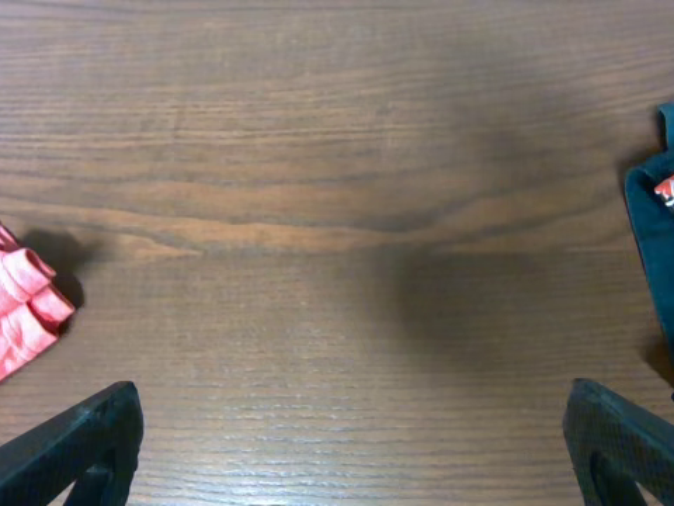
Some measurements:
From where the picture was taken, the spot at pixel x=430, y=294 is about 26 cm away.
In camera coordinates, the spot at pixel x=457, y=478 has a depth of 23 cm.
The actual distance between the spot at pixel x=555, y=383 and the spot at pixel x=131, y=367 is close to 23 cm.
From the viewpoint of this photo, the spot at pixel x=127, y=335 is 27 cm away.
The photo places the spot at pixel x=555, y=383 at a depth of 24 cm.
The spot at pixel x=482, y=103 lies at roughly 30 cm from the camera.
